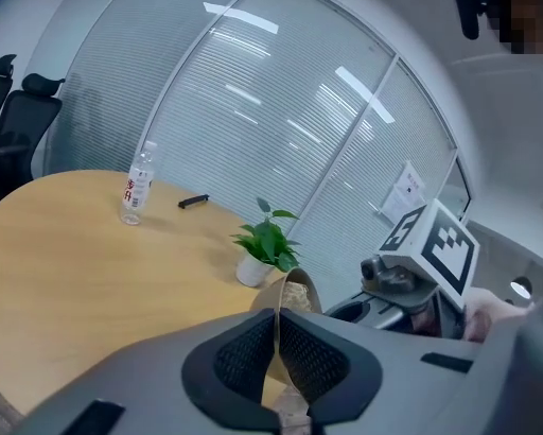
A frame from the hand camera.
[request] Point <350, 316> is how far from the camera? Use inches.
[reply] 5.3 inches.
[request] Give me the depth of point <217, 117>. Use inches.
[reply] I'd say 32.4 inches.
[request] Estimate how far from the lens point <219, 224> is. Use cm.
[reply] 68.2 centimeters, roughly.
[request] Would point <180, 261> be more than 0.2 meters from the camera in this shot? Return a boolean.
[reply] true
